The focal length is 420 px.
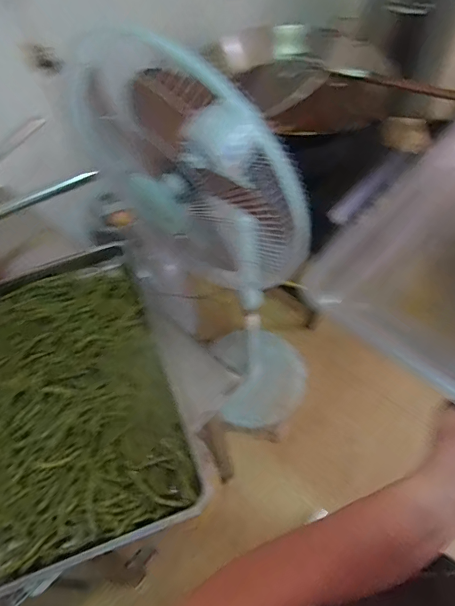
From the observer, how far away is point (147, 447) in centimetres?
66.7

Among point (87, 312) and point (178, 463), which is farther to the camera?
point (87, 312)

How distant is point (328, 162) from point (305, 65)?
28.6cm

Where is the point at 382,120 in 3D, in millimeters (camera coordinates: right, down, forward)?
(418, -494, 1147)

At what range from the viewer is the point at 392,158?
3.791 feet

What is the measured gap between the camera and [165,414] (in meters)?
0.695

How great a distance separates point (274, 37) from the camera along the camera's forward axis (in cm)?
115.8

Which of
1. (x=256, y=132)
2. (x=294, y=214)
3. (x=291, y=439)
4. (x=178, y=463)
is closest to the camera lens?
(x=256, y=132)

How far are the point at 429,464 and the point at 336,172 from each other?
36.86 inches

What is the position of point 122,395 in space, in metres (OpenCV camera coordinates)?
(-0.176, 0.156, 0.714)

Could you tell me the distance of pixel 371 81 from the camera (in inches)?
42.90

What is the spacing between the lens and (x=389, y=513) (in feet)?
1.053

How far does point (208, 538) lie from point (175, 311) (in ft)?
2.291

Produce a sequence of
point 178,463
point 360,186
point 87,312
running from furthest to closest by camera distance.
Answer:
1. point 360,186
2. point 87,312
3. point 178,463

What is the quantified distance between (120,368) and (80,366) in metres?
0.073

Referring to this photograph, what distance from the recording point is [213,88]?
0.479 meters

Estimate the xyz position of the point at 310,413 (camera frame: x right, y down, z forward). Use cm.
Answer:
(26.1, 34.8, 133.8)

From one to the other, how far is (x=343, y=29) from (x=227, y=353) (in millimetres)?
1083

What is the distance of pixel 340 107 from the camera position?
1.209m

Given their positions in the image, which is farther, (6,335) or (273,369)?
(273,369)

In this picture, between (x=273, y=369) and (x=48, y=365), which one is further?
(x=273, y=369)

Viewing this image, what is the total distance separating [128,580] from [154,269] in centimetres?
83.0

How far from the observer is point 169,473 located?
634mm
